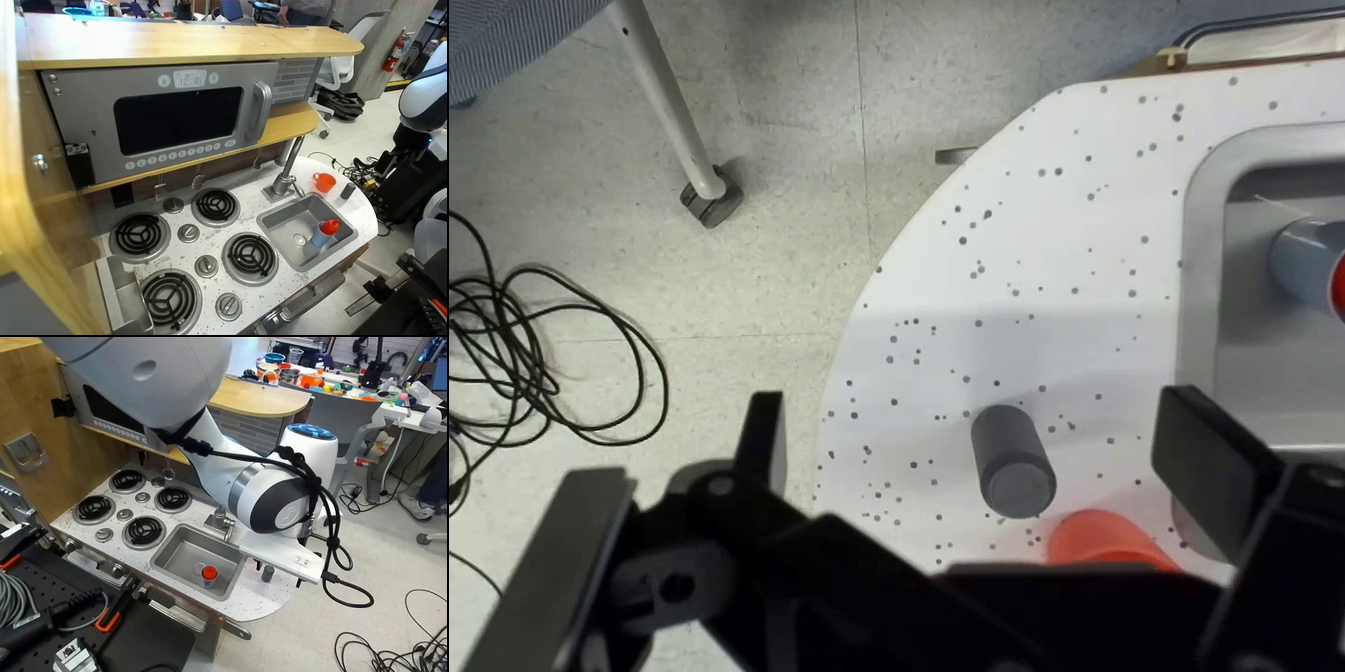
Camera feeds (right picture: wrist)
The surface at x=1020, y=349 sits 297 millimeters from the camera.
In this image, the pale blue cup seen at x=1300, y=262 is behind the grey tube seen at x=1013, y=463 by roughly 60 millimeters.
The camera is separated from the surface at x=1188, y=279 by 281 millimeters.
